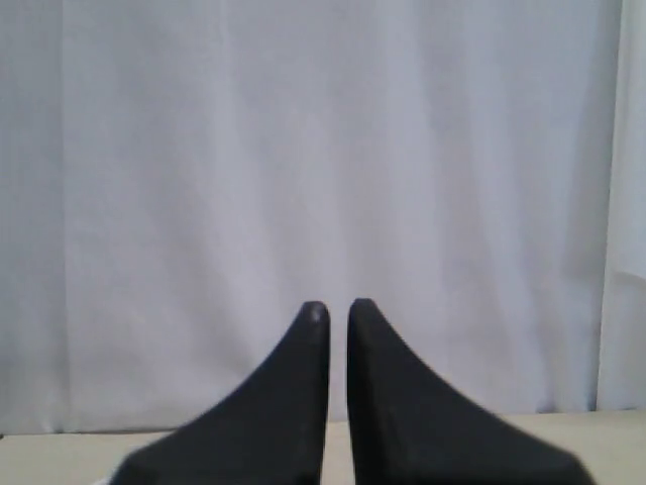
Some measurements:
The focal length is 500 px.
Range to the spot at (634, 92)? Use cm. 61.9 cm.
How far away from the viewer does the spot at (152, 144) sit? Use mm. 679 mm.
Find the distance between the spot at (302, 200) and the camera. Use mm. 683 mm.
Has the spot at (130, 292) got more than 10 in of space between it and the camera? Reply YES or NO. YES.
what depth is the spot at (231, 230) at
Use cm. 69.4 cm.
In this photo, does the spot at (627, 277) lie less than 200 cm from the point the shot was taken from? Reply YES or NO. YES.
